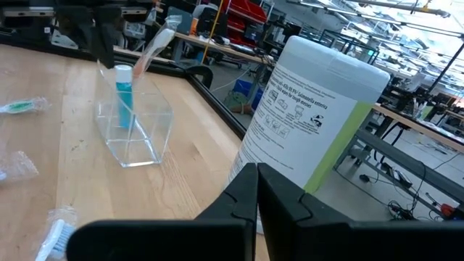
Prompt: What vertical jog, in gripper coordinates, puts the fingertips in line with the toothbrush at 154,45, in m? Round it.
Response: Up: 0.05 m

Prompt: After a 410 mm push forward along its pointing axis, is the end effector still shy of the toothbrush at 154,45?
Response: No

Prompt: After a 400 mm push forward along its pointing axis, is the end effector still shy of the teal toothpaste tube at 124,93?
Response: No

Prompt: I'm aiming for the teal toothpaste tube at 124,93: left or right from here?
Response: Left

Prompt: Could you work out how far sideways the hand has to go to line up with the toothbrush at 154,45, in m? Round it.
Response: Left: 0.12 m

